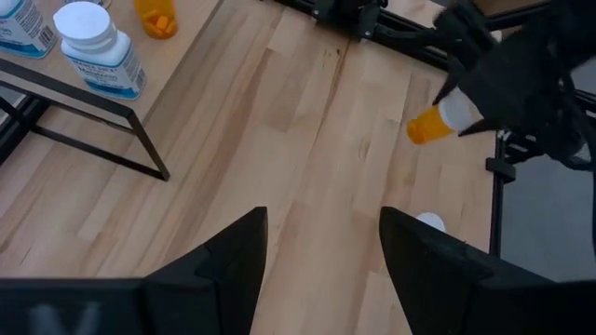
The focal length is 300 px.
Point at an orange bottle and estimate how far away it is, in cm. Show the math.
Pixel: (160, 15)
Edge pixels: (141, 19), (175, 19)
Size in pixels = 175 − 141 = 34 px
Real size ≈ 3.5 cm
Distance = focal length × real size / size in pixels = 300 × 3.5 / 34 = 30.9 cm
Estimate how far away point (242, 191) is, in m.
0.452
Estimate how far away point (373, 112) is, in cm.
55.1
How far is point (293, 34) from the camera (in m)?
0.578
